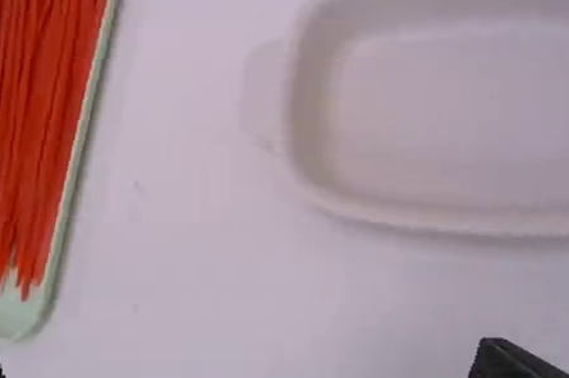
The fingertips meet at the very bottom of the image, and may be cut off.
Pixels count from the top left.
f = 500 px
> Forward gap along the gripper's pointing direction between gripper tips and the white dish at [400, 211]?
About 0.145 m along the axis.
> Lateral offset direction of the white dish at [400, 211] relative to the TCP: left or right?
I'm going with right.
